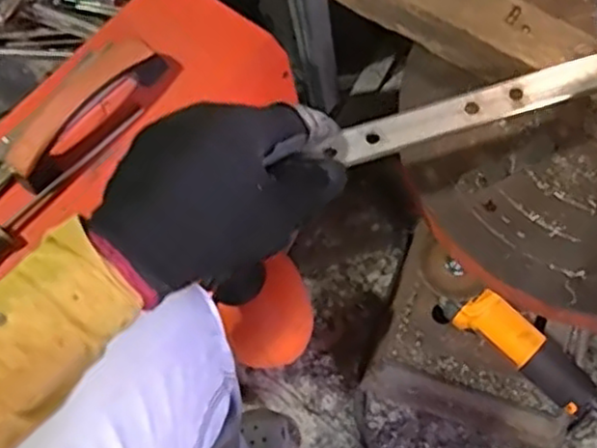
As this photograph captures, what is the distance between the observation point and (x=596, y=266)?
1.481 feet

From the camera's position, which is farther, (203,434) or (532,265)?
(203,434)

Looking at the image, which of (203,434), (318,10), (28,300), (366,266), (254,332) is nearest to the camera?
(28,300)

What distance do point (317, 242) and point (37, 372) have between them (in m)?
0.812

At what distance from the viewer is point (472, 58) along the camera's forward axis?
50.9cm

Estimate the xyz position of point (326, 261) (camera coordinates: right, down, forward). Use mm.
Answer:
(47, 61, 1141)

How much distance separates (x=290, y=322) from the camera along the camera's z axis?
91.2cm

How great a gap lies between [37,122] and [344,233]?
51.9 cm

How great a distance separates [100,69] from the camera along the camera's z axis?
82.1 cm

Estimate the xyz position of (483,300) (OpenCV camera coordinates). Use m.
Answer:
(0.240, 0.099, 0.884)

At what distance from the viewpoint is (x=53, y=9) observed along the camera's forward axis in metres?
1.098

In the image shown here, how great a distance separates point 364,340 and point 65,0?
660 mm

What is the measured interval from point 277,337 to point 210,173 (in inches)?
21.70

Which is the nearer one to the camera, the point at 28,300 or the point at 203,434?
the point at 28,300

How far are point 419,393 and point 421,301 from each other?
13.1cm

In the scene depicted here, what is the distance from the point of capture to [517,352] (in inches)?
33.79

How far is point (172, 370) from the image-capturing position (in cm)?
54.3

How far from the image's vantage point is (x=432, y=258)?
0.877m

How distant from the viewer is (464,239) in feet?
1.553

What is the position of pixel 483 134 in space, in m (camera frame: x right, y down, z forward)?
(0.134, -0.064, 0.502)

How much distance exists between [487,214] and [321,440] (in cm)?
63.2

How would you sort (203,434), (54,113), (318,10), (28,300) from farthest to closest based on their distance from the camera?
(318,10) > (54,113) > (203,434) > (28,300)

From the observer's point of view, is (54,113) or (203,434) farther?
(54,113)
